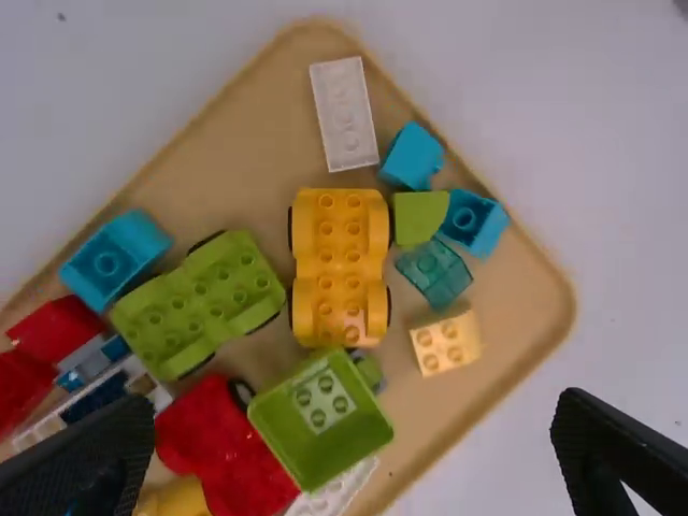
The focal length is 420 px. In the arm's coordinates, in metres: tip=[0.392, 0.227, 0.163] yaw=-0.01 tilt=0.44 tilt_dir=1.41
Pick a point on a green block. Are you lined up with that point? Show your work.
Green block: at (324, 414)
Going straight down, the gripper lands at: (336, 312)
Offset right in the picture: about -0.008 m
Offset up in the picture: about -0.063 m
Picture right, in the arm's axes = (cos(yaw), sin(yaw)) = (cos(-0.01), sin(-0.01)) = (1.000, -0.010)
Picture up, in the arm's axes = (-sin(yaw), cos(yaw)) = (0.010, 1.000)
Move = offset right * picture right + offset up * picture up = -0.008 * (1.000, -0.010) + (-0.063) * (0.010, 1.000) = (-0.009, -0.063) m
Goal = tip + move = (0.392, 0.227) + (-0.009, -0.063) = (0.383, 0.164) m
Length of the move = sqrt((-0.009)^2 + (-0.063)^2) = 0.064 m
Lined up (within 0.02 m)? 0.064 >= 0.02, so no
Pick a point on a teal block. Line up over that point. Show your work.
Teal block: at (115, 259)
Going straight down, the gripper lands at: (336, 312)
Offset right in the picture: about -0.129 m
Offset up in the picture: about 0.034 m
Picture right, in the arm's axes = (cos(yaw), sin(yaw)) = (cos(-0.01), sin(-0.01)) = (1.000, -0.010)
Picture up, in the arm's axes = (-sin(yaw), cos(yaw)) = (0.010, 1.000)
Move = offset right * picture right + offset up * picture up = -0.129 * (1.000, -0.010) + 0.034 * (0.010, 1.000) = (-0.129, 0.035) m
Goal = tip + move = (0.392, 0.227) + (-0.129, 0.035) = (0.263, 0.262) m
Length of the move = sqrt((-0.129)^2 + 0.035^2) = 0.134 m
Lined up already (within 0.02 m)? 0.134 >= 0.02, so no
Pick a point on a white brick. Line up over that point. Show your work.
White brick: at (346, 113)
Going straight down, the gripper lands at: (336, 312)
Offset right in the picture: about 0.008 m
Offset up in the picture: about 0.122 m
Picture right, in the arm's axes = (cos(yaw), sin(yaw)) = (cos(-0.01), sin(-0.01)) = (1.000, -0.010)
Picture up, in the arm's axes = (-sin(yaw), cos(yaw)) = (0.010, 1.000)
Move = offset right * picture right + offset up * picture up = 0.008 * (1.000, -0.010) + 0.122 * (0.010, 1.000) = (0.009, 0.122) m
Goal = tip + move = (0.392, 0.227) + (0.009, 0.122) = (0.401, 0.349) m
Length of the move = sqrt(0.009^2 + 0.122^2) = 0.122 m
Lined up already (within 0.02 m)? 0.122 >= 0.02, so no
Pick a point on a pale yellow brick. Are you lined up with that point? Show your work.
Pale yellow brick: at (446, 342)
Going straight down, the gripper lands at: (336, 312)
Offset right in the picture: about 0.070 m
Offset up in the picture: about -0.022 m
Picture right, in the arm's axes = (cos(yaw), sin(yaw)) = (cos(-0.01), sin(-0.01)) = (1.000, -0.010)
Picture up, in the arm's axes = (-sin(yaw), cos(yaw)) = (0.010, 1.000)
Move = offset right * picture right + offset up * picture up = 0.070 * (1.000, -0.010) + (-0.022) * (0.010, 1.000) = (0.070, -0.023) m
Goal = tip + move = (0.392, 0.227) + (0.070, -0.023) = (0.462, 0.204) m
Length of the move = sqrt(0.070^2 + (-0.023)^2) = 0.074 m
Lined up (within 0.02 m)? 0.074 >= 0.02, so no
